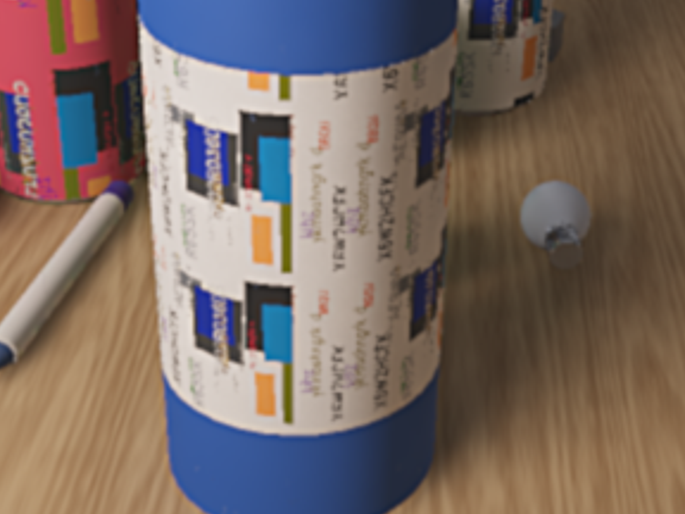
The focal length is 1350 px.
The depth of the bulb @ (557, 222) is 54.4 centimetres.
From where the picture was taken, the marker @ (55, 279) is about 52.7 centimetres away.
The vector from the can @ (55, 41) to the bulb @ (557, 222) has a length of 21.4 centimetres.
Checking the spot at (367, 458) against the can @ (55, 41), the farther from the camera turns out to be the can @ (55, 41).
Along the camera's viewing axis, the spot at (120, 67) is 57.4 centimetres out.
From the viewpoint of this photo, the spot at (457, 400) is 48.1 centimetres away.
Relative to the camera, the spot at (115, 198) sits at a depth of 57.8 centimetres.
